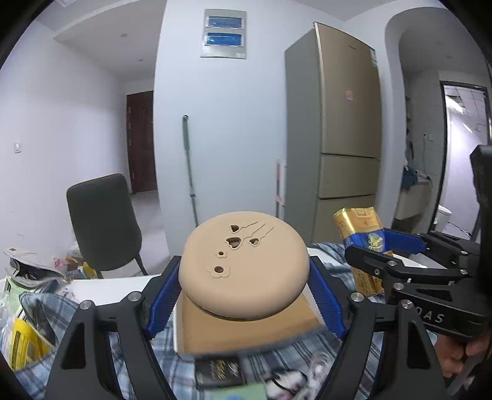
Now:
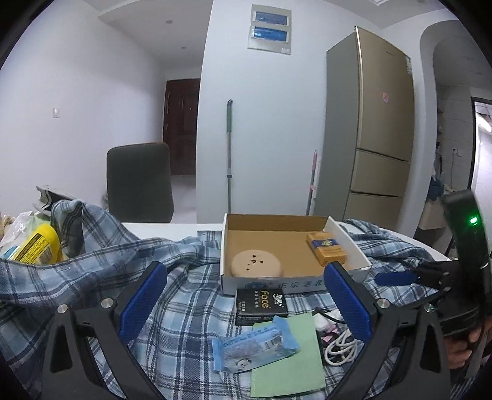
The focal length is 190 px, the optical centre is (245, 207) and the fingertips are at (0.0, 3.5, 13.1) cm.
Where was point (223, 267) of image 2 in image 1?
[175, 344]
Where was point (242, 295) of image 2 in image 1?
[199, 367]
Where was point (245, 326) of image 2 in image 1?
[207, 391]
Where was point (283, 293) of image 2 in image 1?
[239, 358]
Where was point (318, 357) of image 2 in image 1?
out of view
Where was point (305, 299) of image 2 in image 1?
[263, 358]
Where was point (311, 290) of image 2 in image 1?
[269, 349]
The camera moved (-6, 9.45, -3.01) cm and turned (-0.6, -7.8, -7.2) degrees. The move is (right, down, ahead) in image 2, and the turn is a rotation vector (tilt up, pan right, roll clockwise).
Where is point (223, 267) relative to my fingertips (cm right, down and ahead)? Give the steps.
Match in image 1: (175, 344)
Lens distortion: too large to triangulate
Depth by eye ≈ 24.3 cm
Right of the camera ≈ -3.0 cm
Down from the camera ≈ 8.0 cm
From the fingertips = (right, down, depth) - fingertips = (-3.0, 8.0, 24.3) - (0.0, 3.5, 13.1) = (-3.0, 4.5, 11.2) cm
Between the fingers? no
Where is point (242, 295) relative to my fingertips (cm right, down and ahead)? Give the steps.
Match in image 1: (199, 367)
Lens distortion: too large to triangulate
Depth by eye ≈ 22.6 cm
Right of the camera ≈ -0.4 cm
Down from the camera ≈ 11.3 cm
From the fingertips = (right, down, depth) - fingertips = (-0.4, 11.3, 22.6) - (0.0, 3.5, 13.1) = (-0.4, 7.8, 9.5) cm
Between the fingers? no
